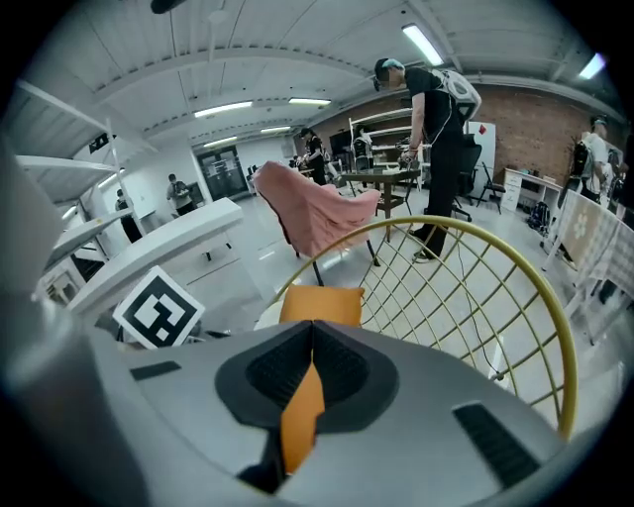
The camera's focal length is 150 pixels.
Tell which is farther away: pixel (342, 263) or pixel (362, 238).
a. pixel (342, 263) b. pixel (362, 238)
Answer: a
How far away does pixel (275, 227) sit from the point where this was shot?
a. 163.2 inches b. 89.6 inches
Answer: b
What's the 3D distance pixel (275, 227) to pixel (364, 249)?
a. 242.1 inches b. 494.9 inches c. 57.9 inches d. 118.4 inches
Answer: c
Are the camera and pixel (444, 179) separated by more than 50 inches?
a. Yes b. No
Answer: b
Is pixel (364, 249) located more distant from the camera compared to pixel (304, 215)?
a. Yes b. No
Answer: a
what is distance between pixel (362, 238) and pixel (444, 179)
a. 13.3 inches b. 27.4 inches
Answer: b
how far away is pixel (204, 320) from the camera in this shot
a. 15.1 inches b. 23.8 inches c. 37.6 inches
Answer: c
Distance of pixel (304, 215) relative to pixel (204, 320)?
a. 74.7 inches b. 44.2 inches
Answer: b
